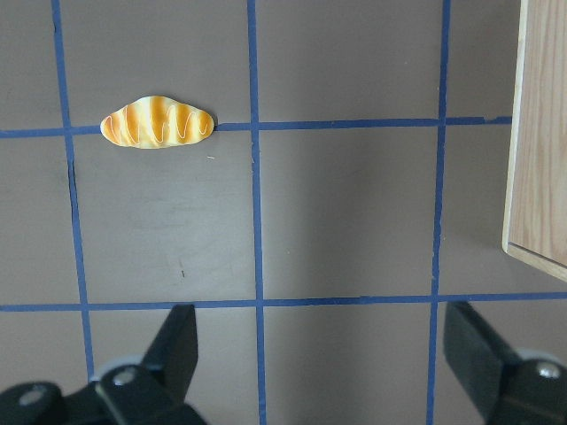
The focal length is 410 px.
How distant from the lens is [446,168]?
53.7 centimetres

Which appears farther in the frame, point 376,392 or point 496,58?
point 376,392

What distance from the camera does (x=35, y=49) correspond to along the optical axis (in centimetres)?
51.1

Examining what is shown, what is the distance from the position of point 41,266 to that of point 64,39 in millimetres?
296

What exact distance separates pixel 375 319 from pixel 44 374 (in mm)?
469

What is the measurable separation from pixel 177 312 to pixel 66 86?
494 mm

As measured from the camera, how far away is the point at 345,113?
1.724ft

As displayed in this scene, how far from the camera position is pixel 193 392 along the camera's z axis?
0.586 metres

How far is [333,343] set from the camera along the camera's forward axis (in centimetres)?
57.5

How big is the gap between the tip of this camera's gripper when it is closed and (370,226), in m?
0.401

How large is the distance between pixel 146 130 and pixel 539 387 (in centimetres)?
48.1

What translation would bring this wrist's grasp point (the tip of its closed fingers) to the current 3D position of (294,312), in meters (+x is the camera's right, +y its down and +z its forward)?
(-0.006, 0.101, 0.408)

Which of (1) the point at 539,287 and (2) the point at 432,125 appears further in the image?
(1) the point at 539,287

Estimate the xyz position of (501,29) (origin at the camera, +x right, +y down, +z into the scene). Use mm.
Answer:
(261, -225, 511)

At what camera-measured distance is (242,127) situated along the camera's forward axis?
527 millimetres

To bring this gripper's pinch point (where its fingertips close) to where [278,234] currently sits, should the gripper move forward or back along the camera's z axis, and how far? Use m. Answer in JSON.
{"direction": "forward", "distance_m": 0.391}

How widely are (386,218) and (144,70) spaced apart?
361 mm

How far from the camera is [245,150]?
532 millimetres

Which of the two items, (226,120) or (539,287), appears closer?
(226,120)

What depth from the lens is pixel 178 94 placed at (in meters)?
0.520

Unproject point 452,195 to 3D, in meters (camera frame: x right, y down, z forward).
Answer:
(0.211, -0.021, 0.542)

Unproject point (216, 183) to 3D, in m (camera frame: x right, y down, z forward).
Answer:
(-0.096, -0.036, 0.539)

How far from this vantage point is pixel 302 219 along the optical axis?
54.7cm

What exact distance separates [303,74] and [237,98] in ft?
0.286

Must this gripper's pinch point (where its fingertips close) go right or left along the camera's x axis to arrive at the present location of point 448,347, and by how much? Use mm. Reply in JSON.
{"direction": "right", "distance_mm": 43}
